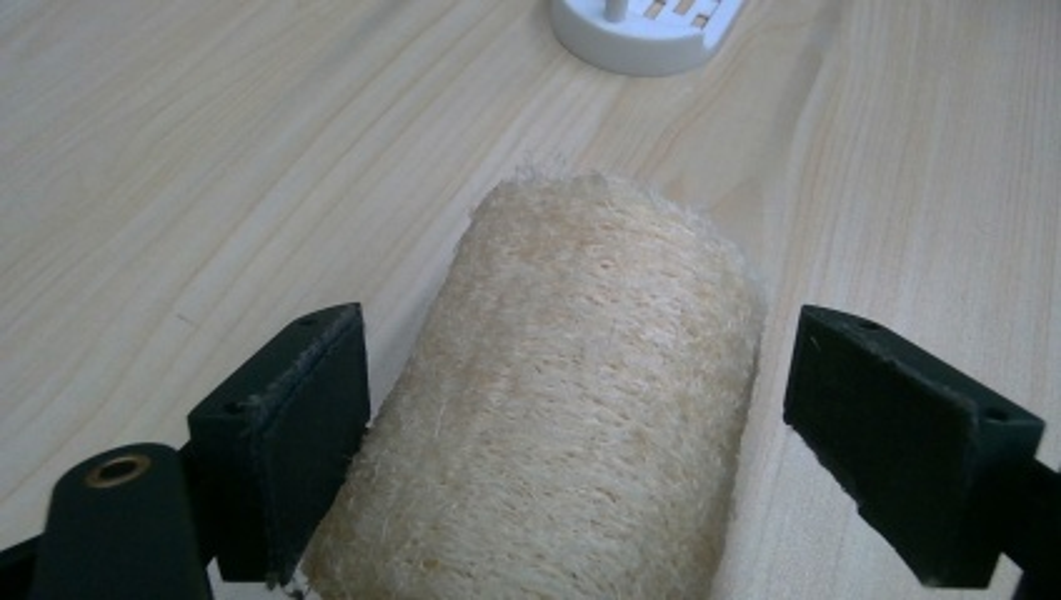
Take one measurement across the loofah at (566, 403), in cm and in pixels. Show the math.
Actual span ≈ 5.8 cm
Edges: (400, 375), (740, 434)
Span in pixels = √((740 - 400)² + (434 - 375)²) = 345 px
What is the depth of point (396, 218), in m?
0.164
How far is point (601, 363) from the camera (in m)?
0.080
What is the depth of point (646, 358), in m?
0.083
